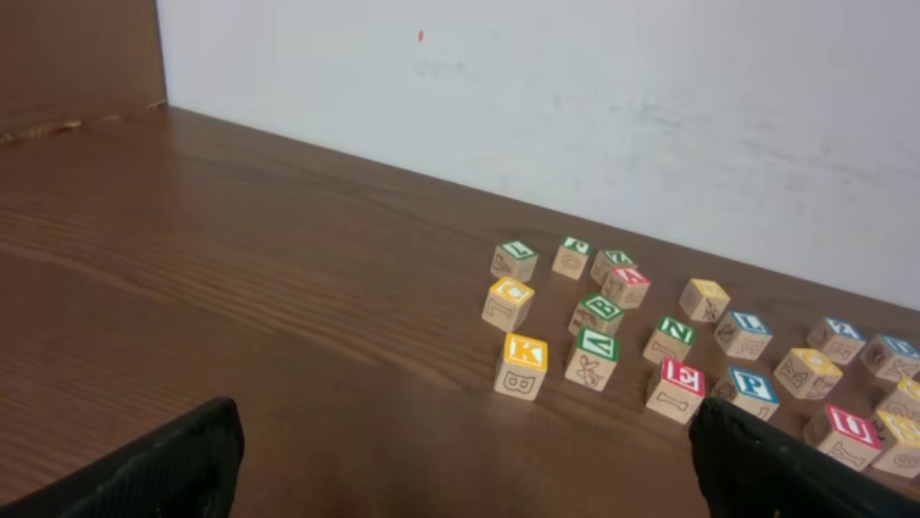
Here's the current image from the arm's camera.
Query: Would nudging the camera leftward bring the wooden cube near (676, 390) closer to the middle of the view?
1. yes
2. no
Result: 2
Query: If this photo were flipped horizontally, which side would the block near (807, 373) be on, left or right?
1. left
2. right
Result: 1
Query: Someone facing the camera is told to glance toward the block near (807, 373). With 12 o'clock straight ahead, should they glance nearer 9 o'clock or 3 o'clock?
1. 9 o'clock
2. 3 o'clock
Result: 1
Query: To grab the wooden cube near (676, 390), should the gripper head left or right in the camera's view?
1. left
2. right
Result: 2
